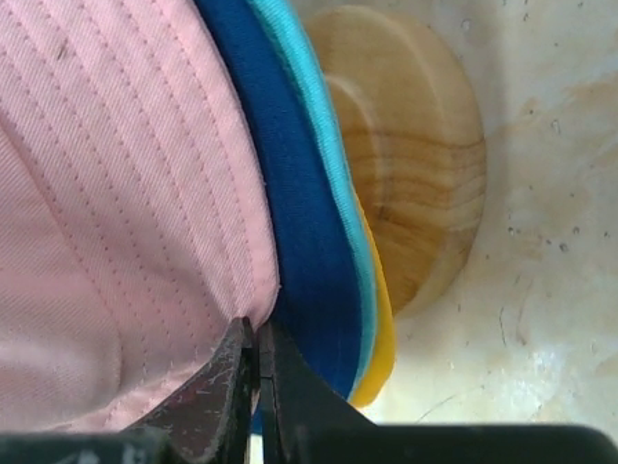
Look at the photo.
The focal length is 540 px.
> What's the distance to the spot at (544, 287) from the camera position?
0.202m
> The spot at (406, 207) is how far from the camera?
0.223m
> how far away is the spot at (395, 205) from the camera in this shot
0.226m
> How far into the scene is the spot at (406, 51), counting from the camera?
0.217m
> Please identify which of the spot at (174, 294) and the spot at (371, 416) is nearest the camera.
The spot at (174, 294)
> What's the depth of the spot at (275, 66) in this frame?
0.139m
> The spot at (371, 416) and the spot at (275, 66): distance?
0.210m
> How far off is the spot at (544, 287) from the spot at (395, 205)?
0.064m
